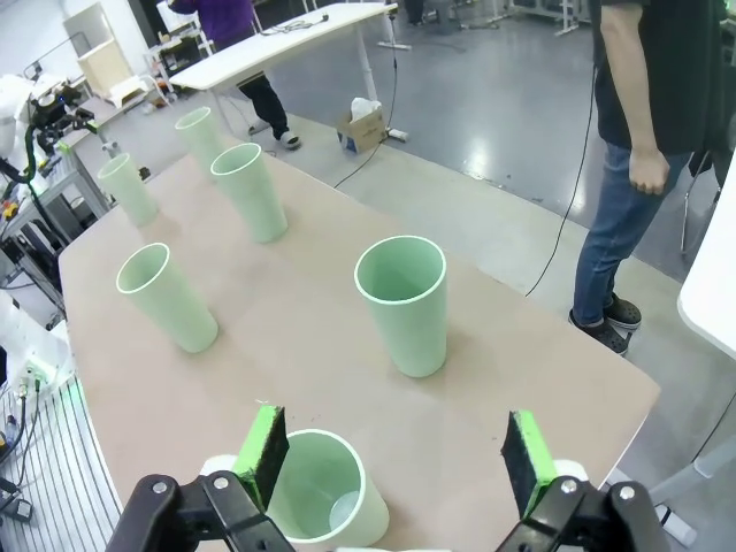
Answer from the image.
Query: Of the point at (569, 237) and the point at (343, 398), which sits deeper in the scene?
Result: the point at (569, 237)
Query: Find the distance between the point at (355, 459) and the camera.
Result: 0.28 m
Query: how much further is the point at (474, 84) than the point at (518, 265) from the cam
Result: 1.21 m
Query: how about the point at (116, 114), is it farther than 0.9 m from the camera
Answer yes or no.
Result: yes
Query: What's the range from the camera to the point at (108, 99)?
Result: 1.86 m
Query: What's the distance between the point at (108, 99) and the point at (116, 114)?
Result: 0.31 m
